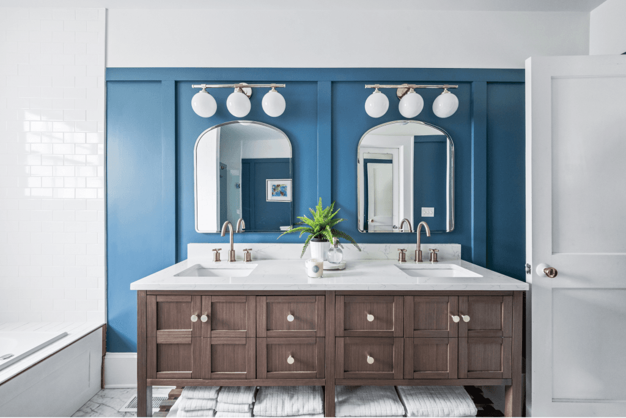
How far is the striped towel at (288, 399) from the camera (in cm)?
161.7
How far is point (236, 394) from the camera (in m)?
1.63
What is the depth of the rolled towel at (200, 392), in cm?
164.1
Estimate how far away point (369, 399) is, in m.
1.65
